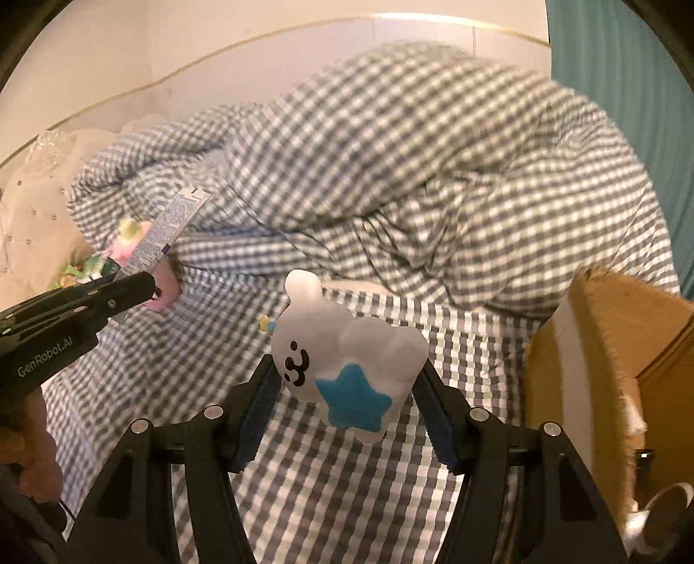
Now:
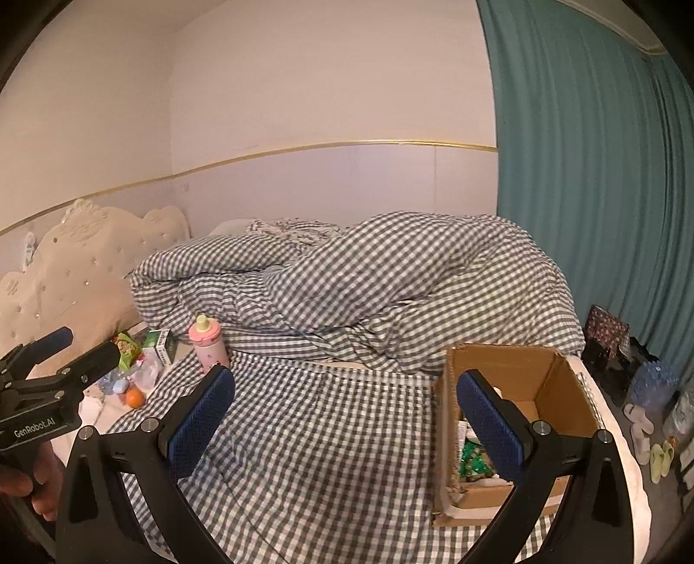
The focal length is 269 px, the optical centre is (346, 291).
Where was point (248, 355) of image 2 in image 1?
[203, 271]
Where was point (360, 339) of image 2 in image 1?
[380, 241]
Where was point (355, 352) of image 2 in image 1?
[370, 263]
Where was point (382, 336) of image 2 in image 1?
[423, 237]
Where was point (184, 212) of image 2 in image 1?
[168, 119]
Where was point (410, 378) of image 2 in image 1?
[467, 317]
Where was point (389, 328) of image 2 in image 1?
[438, 221]
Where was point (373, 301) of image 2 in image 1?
[408, 166]
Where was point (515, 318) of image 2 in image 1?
[628, 240]
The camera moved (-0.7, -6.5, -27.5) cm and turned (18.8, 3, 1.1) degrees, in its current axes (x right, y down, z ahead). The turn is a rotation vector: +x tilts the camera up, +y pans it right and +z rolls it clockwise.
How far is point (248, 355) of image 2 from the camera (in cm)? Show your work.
Same point in image 1: (203, 271)
Lens distortion: too large to triangulate
Estimated depth ≈ 67.0 cm
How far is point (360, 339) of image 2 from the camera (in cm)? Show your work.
Same point in image 1: (380, 241)
Lens distortion: small
Corrected for the turn = (380, 241) rotated by (-18.8, -3, -1.1) degrees = (365, 330)
Disparity in y = 330 - 339 = -9 px, too small to triangulate
Estimated depth ≈ 63.2 cm
